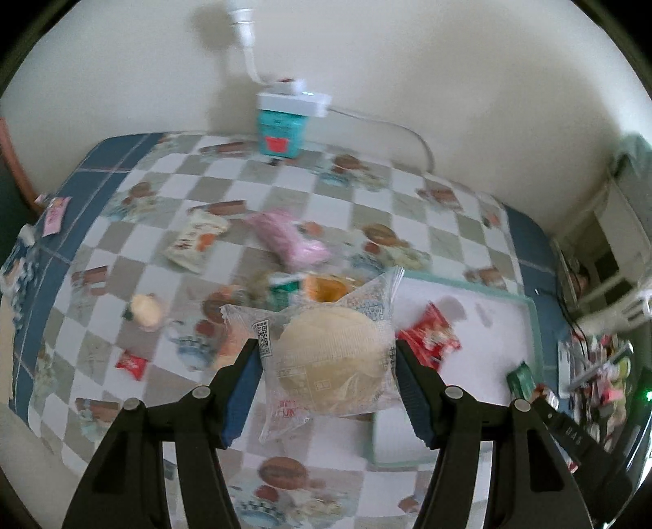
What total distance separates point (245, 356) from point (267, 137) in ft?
1.311

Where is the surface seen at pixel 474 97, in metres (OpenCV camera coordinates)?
(0.268, -0.325, 0.296)

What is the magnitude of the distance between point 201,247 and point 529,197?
2.277 feet

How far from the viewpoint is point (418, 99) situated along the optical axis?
33.5cm

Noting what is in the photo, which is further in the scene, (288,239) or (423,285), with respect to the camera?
(423,285)

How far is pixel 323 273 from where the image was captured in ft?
1.043

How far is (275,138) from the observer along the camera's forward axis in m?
0.377

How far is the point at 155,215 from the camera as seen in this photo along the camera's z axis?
322mm

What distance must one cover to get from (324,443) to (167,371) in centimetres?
19.1

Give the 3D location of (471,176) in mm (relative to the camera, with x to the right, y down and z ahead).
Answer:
(322, -226, 449)

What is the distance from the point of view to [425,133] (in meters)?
0.393

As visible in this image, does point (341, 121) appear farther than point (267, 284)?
Yes

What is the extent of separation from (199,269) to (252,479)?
0.845ft

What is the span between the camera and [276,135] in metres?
0.369

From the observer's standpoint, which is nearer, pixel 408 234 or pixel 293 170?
pixel 408 234

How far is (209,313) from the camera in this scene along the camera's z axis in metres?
0.272

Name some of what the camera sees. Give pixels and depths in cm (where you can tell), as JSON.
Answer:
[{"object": "small pale bun", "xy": [145, 311], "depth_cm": 23.0}, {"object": "pink packet", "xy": [289, 240], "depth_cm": 28.9}, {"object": "white power strip", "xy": [292, 103], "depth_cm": 32.4}, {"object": "small red sweet", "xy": [131, 364], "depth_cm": 21.1}, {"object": "clear-wrapped round pale cake", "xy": [330, 358]}]

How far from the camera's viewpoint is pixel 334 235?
34.8 cm
